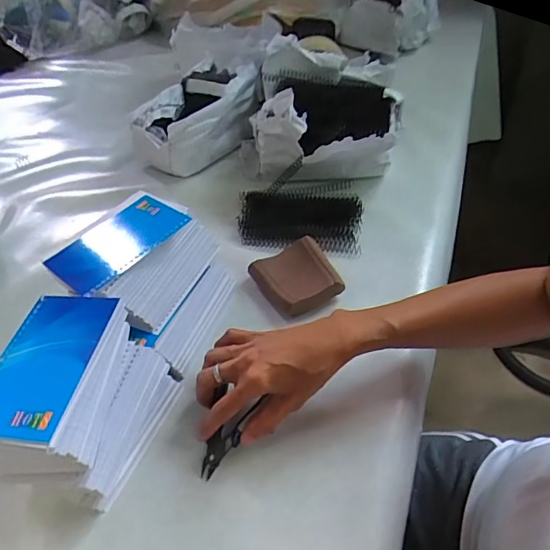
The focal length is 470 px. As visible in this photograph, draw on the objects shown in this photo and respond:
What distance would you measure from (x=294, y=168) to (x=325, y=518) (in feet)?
1.46

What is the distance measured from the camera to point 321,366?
39.6 centimetres

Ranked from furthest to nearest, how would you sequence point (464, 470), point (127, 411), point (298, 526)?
point (464, 470)
point (127, 411)
point (298, 526)

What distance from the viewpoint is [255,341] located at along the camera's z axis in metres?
0.43

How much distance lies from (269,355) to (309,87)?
465 millimetres

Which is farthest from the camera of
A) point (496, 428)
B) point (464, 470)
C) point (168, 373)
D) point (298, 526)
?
point (496, 428)

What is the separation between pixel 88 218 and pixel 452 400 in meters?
1.15

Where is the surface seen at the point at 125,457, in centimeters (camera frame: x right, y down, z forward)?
(-13.1, 16.0, 41.1)

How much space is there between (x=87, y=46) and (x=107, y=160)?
1.510 feet

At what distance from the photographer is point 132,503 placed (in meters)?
0.40

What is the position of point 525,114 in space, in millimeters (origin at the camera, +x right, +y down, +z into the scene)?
(726, -466, 1361)

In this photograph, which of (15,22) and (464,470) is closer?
(464,470)

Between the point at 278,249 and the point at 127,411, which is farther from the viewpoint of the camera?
the point at 278,249

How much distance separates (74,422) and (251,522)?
6.44 inches

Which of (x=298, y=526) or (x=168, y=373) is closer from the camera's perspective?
(x=298, y=526)

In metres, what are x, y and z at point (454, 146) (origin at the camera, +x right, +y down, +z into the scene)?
(0.296, -0.213, 0.775)

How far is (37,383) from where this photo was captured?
35.8 cm

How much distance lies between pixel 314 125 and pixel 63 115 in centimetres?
55.1

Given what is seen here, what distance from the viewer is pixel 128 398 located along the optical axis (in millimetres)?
424

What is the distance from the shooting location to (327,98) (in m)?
0.69

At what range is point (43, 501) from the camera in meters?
0.41

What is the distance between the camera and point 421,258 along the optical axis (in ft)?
1.91

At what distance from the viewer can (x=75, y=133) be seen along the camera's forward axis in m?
0.88
